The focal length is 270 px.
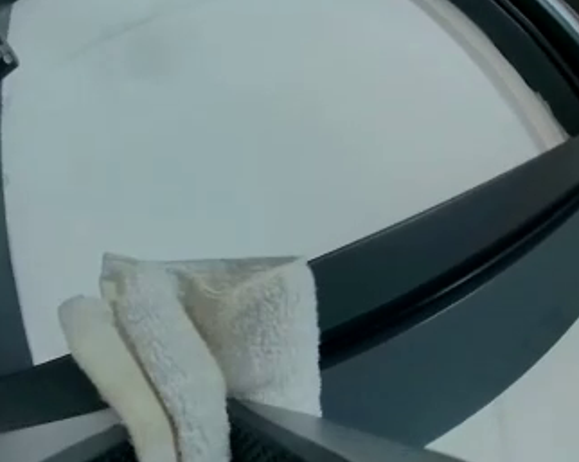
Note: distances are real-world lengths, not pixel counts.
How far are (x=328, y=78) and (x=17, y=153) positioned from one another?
0.35 m

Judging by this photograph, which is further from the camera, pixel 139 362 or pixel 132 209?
pixel 132 209

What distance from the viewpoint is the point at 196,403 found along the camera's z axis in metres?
0.07

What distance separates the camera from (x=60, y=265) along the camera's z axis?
180 mm

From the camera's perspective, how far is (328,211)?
23.6cm

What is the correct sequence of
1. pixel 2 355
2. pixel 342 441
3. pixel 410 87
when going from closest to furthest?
pixel 342 441
pixel 2 355
pixel 410 87

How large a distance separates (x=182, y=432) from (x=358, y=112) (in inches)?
11.50

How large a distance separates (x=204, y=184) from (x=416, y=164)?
0.20m

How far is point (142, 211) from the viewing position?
0.21 meters

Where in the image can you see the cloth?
(196, 355)

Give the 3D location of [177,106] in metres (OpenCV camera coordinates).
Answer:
(-0.103, -0.125, 0.243)

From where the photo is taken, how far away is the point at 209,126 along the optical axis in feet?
0.79

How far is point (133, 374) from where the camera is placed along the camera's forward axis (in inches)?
2.70

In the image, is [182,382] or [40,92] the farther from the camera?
[40,92]

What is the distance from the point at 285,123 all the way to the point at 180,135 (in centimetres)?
9.7

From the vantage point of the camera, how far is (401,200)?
9.92 inches

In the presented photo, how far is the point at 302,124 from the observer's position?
258 mm

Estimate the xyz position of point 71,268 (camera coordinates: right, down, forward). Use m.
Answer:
(-0.185, 0.028, 0.182)
